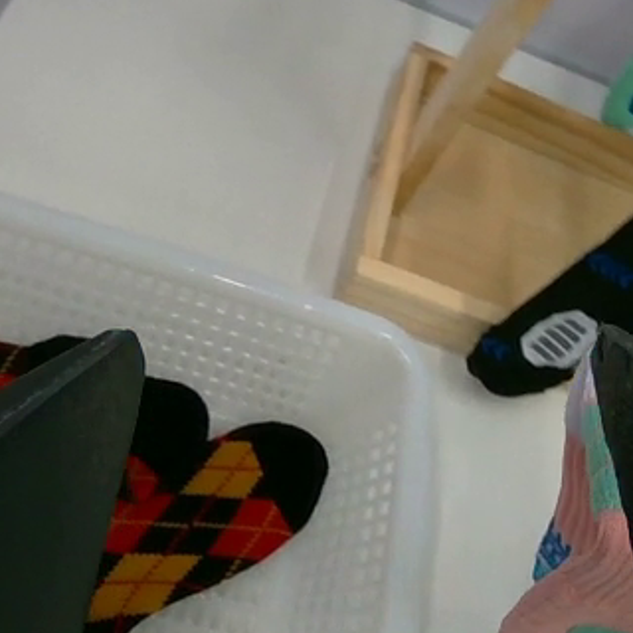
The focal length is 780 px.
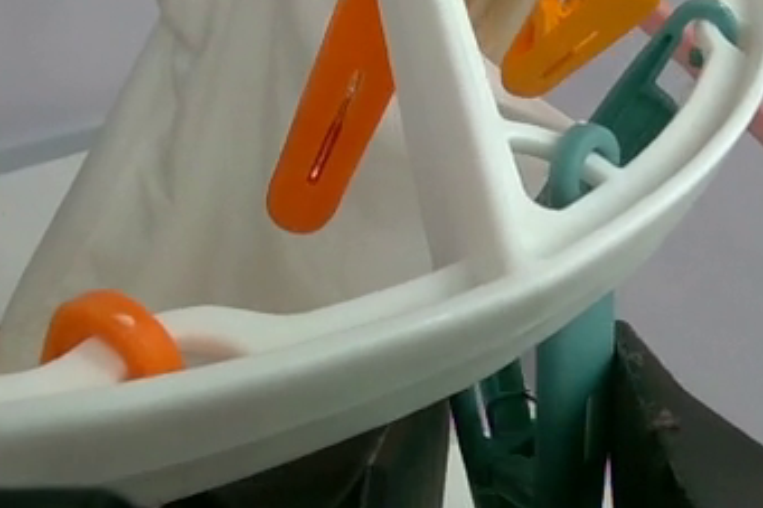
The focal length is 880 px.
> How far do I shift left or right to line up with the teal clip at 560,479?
right 0.006 m
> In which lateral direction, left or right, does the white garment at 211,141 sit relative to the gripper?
left
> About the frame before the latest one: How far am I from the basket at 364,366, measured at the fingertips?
0.277 m
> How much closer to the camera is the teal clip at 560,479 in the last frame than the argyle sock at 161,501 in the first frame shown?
0.290 m
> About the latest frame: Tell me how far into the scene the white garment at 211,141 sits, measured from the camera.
0.427 m
